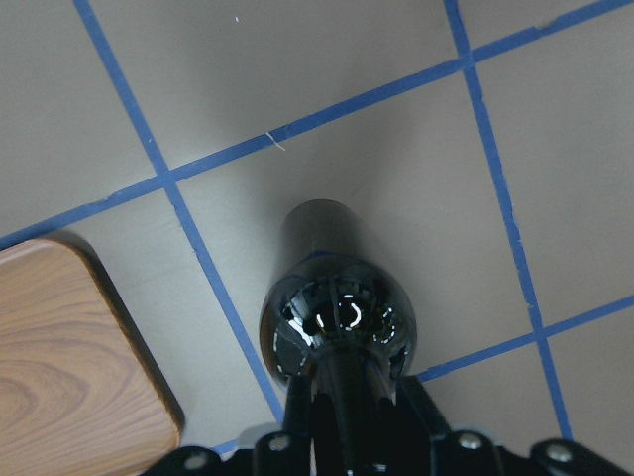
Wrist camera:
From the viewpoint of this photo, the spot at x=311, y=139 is 34.8 centimeters away.
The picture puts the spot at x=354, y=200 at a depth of 36.2 centimeters.
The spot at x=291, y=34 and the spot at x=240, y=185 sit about 11.6 centimeters from each other.
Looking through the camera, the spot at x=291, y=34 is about 32.7 centimeters away.
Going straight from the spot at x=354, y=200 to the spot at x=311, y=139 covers 5.8 centimeters.
